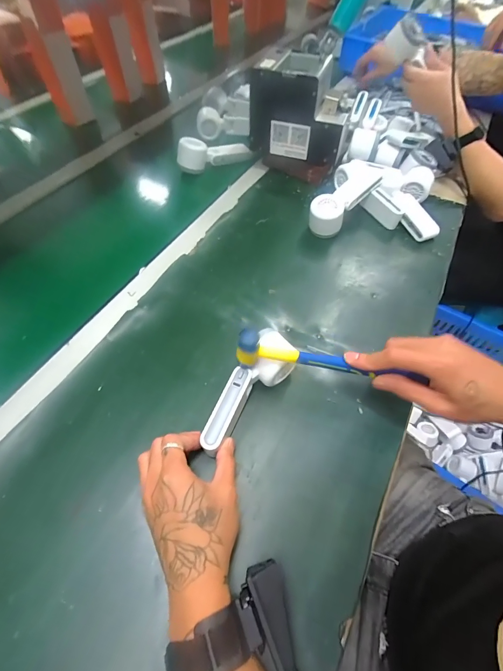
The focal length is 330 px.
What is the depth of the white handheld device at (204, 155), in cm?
69.9
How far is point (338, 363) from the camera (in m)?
0.350
